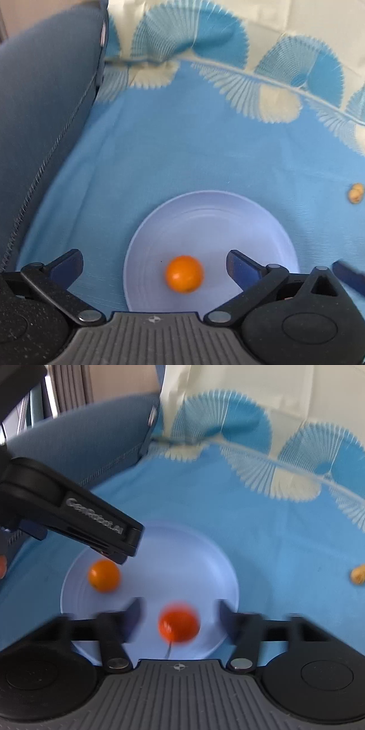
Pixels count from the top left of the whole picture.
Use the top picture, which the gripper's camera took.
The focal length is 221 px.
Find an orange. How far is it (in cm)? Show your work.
Pixel: (185, 274)
Endpoints: (165, 274), (204, 274)
Size in the image = 204 − 165 = 39 px
Physical size ≈ 3.8 cm
Distance = focal length × physical size ÷ size in the image = 221 × 3.8 ÷ 39 = 21.5 cm
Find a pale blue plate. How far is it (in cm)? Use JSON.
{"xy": [257, 214], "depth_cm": 24.3}
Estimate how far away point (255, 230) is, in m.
0.242
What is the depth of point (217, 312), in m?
0.062
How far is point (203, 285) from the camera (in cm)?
21.5
